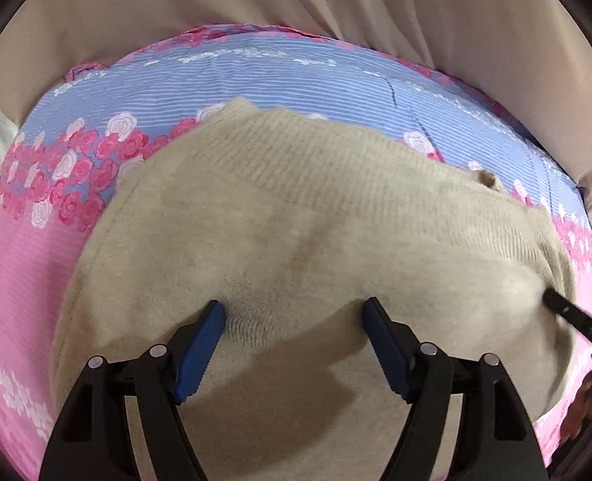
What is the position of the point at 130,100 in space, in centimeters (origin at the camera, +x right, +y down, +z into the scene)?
(-17.0, -14.6, 17.0)

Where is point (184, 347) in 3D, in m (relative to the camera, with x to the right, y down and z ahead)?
(-0.039, 0.038, 0.071)

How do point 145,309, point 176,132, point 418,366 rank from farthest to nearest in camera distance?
1. point 176,132
2. point 145,309
3. point 418,366

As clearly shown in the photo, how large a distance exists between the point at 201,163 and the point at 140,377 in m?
0.118

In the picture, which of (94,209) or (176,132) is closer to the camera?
(94,209)

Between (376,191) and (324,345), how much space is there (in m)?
0.093

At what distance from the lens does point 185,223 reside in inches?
4.58

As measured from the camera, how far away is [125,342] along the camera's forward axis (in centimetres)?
9.2

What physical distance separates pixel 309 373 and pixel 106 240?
134mm

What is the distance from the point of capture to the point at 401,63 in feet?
0.874

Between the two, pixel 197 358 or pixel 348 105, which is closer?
pixel 197 358

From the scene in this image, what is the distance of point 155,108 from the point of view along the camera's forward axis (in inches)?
6.67

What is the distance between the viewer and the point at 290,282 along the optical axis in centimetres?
11.2

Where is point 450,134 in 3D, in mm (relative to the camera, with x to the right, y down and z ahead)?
(162, -111, 194)

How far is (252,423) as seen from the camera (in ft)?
0.285

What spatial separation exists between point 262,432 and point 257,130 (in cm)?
17.4

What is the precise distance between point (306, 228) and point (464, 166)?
183 millimetres

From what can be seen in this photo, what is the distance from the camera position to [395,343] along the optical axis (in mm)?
77

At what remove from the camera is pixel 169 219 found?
0.382ft

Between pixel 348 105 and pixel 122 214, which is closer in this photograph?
pixel 122 214

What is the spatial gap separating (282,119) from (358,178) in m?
0.068

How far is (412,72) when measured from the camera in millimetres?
256

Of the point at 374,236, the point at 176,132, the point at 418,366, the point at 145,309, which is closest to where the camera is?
the point at 418,366
